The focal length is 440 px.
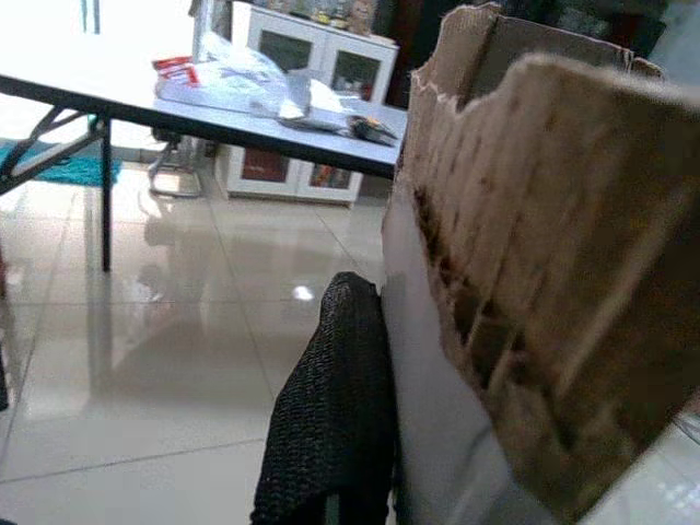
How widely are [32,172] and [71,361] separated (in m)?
0.42

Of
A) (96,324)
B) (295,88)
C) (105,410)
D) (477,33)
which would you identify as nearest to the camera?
(477,33)

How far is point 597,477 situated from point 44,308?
132.0 cm

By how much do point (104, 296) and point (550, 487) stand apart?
52.35 inches

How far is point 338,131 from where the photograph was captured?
0.80 metres

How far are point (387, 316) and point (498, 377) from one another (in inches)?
0.97

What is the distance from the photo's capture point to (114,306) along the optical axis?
115.8cm

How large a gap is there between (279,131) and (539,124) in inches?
27.91

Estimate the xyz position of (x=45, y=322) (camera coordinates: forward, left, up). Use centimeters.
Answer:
(105.6, 73.8, -15.1)

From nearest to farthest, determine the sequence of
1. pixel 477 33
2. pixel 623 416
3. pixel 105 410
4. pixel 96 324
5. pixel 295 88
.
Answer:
1. pixel 623 416
2. pixel 477 33
3. pixel 295 88
4. pixel 105 410
5. pixel 96 324

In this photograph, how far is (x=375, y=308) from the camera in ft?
0.26

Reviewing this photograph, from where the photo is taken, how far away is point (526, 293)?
0.05 m

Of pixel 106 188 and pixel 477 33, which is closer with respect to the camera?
pixel 477 33

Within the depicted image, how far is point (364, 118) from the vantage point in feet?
2.60

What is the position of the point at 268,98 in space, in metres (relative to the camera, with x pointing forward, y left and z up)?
(0.745, 0.138, 0.275)

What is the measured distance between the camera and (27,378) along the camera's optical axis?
35.97 inches

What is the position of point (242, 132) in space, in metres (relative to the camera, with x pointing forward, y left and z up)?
(0.684, 0.167, 0.199)

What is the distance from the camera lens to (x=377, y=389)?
0.207ft

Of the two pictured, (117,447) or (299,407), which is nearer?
(299,407)

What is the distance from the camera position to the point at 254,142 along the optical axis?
0.70m

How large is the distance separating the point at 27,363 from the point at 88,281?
326 millimetres

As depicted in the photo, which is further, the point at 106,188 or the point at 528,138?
the point at 106,188

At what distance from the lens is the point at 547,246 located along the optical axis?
0.05m
